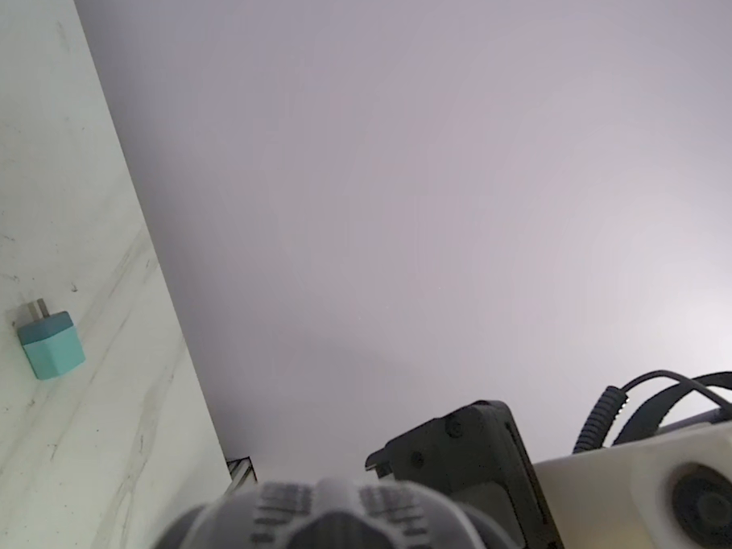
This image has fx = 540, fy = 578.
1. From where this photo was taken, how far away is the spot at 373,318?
Roughly 78.2cm.
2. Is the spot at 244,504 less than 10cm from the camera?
Yep.
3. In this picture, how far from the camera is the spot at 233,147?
Roughly 76.9cm.
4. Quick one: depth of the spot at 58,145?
Roughly 58.2cm.
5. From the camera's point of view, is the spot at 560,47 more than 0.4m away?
Yep.
